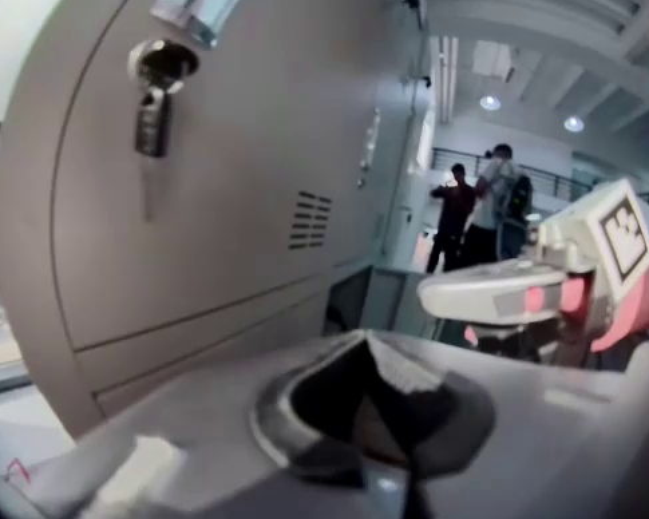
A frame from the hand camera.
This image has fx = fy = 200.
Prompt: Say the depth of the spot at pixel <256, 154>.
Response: Roughly 13.6 centimeters

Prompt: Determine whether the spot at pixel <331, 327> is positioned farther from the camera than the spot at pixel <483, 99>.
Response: Nope

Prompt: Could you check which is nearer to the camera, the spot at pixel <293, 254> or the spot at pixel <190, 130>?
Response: The spot at pixel <190, 130>

